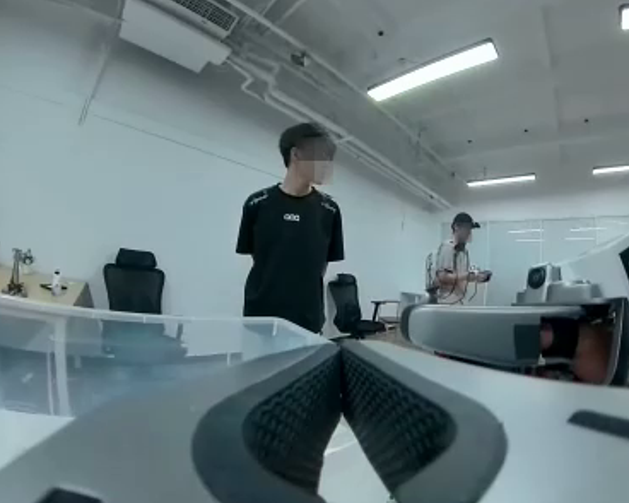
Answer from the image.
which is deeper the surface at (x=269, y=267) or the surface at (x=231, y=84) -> The surface at (x=231, y=84).
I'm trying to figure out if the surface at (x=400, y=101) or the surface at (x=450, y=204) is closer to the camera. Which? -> The surface at (x=400, y=101).
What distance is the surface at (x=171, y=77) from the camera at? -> 2.19 metres.
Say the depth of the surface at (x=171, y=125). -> 2.29 metres.
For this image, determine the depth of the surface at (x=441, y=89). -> 2.94 metres.
